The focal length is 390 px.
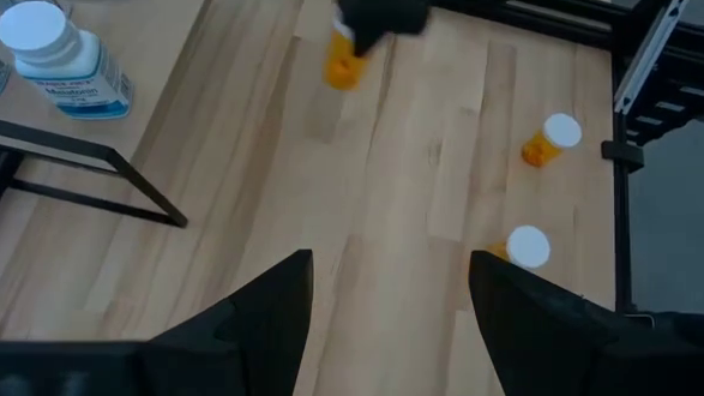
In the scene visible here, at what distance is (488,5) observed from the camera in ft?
1.903

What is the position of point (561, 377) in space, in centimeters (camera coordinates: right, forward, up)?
(3.7, 6.6, -3.1)

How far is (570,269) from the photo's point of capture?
1.549 feet

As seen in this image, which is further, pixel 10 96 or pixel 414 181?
pixel 414 181

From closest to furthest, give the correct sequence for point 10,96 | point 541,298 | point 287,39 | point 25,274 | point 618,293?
point 541,298 → point 10,96 → point 25,274 → point 618,293 → point 287,39

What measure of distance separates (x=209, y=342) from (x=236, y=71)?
0.516m

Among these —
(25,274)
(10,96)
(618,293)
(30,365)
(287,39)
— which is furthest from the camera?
(287,39)

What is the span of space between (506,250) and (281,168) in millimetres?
281

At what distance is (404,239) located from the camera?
465 mm

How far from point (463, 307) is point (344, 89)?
0.278m

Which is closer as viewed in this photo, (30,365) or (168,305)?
(30,365)

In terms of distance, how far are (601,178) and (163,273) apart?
0.565m

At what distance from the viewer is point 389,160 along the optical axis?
1.633ft

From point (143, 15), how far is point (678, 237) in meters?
1.836

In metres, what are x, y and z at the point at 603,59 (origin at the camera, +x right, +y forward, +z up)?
(0.391, 0.590, 0.215)

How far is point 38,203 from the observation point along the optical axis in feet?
1.441

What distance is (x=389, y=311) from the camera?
43.6cm

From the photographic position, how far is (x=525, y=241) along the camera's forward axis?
407mm

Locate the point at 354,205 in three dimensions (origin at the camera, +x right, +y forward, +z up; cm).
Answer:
(0.3, 47.3, -1.0)

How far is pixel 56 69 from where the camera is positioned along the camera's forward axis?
26.1 centimetres

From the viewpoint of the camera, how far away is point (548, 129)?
18.06 inches

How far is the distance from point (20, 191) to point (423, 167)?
46.9cm
